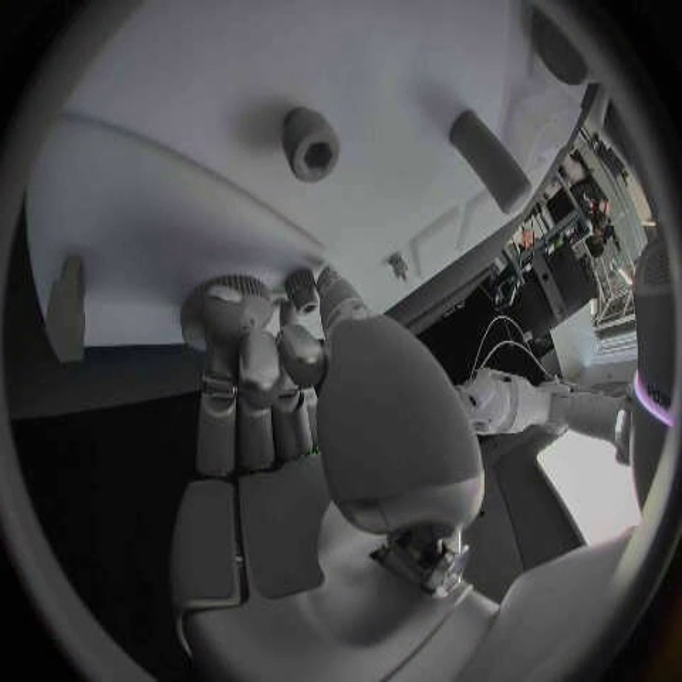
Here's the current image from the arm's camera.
camera range to the hollow peg seen at x=311, y=142: 33 mm
camera range to point x=401, y=151: 64 mm
camera range to point x=384, y=157: 64 mm
camera range to point x=355, y=228: 105 mm
camera range to point x=239, y=225: 71 mm
camera range to point x=243, y=206: 65 mm
